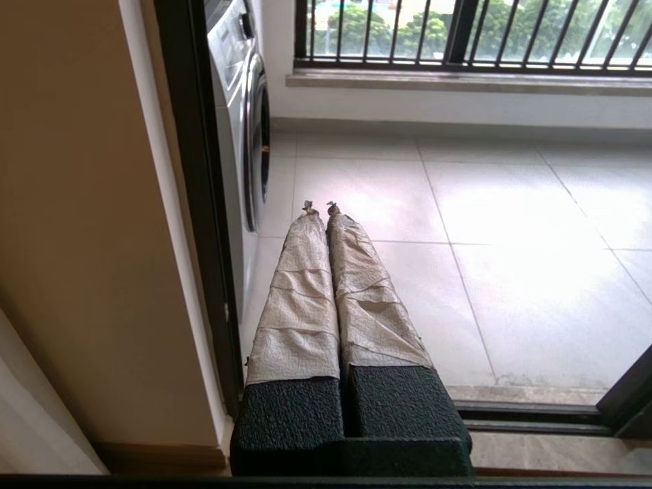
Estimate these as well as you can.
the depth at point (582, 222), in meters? 1.864
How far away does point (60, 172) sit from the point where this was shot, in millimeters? 537
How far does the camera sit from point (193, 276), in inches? 30.4
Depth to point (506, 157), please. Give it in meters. 2.157
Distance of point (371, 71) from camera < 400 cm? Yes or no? Yes
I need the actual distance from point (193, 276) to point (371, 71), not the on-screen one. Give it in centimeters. 188.3
